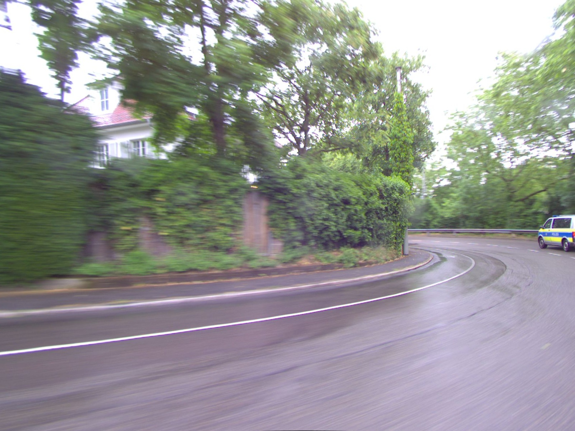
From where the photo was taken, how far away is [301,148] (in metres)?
14.0

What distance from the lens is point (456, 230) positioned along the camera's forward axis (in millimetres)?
41562

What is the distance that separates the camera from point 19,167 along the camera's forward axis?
22.8 feet

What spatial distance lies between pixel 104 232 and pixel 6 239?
7.24 feet

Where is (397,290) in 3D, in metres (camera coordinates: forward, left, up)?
(17.08, -5.43, -3.52)

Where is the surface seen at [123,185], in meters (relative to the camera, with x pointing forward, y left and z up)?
(8.84, 3.98, 0.71)

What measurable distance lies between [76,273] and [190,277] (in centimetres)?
236

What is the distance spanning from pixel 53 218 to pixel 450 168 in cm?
4761

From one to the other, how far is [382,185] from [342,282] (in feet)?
24.8

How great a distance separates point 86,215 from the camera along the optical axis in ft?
28.3

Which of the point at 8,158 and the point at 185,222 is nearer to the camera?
the point at 8,158

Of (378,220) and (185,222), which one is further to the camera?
(378,220)

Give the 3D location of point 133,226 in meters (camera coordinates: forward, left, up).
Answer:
(8.99, 3.81, -0.27)

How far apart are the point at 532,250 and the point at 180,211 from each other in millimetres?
18722

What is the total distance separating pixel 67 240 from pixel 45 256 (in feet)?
1.46

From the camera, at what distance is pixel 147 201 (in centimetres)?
893

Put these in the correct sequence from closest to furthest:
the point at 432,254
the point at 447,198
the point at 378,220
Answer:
1. the point at 378,220
2. the point at 432,254
3. the point at 447,198

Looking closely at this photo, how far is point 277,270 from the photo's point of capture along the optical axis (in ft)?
33.6

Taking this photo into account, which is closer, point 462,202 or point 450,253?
point 450,253

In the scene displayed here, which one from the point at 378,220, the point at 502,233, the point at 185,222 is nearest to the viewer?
the point at 185,222

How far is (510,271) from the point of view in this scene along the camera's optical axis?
11.5m

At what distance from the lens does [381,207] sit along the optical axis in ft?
52.4

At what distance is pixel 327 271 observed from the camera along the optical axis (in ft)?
35.2
